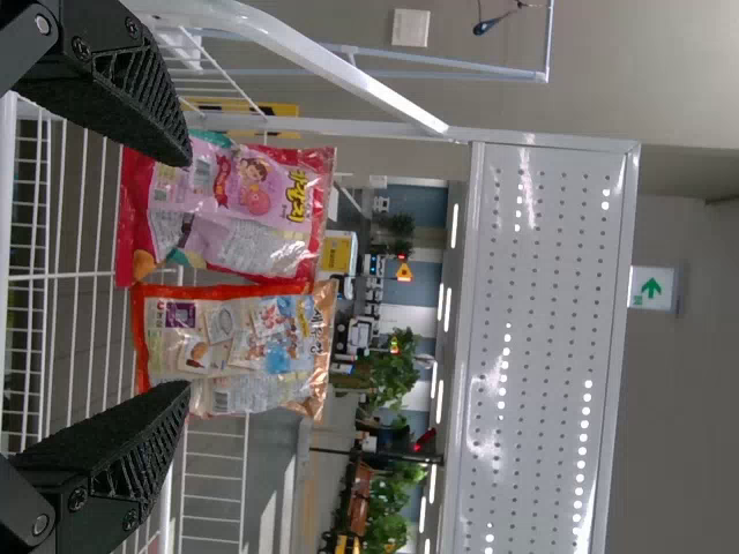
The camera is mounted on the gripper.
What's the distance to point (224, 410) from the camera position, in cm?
Approximately 49.3 cm.

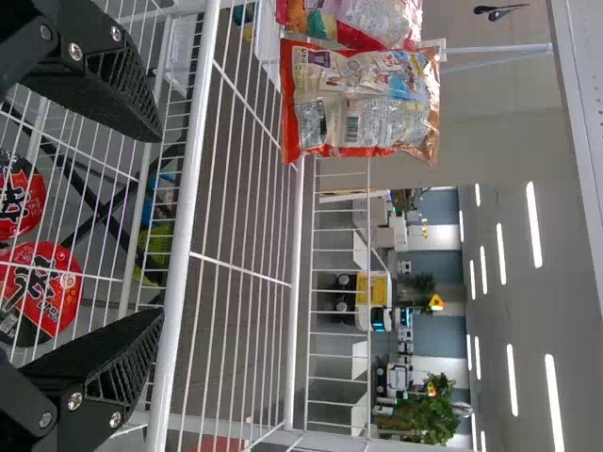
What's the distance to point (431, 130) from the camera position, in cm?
Approximately 48.3 cm.

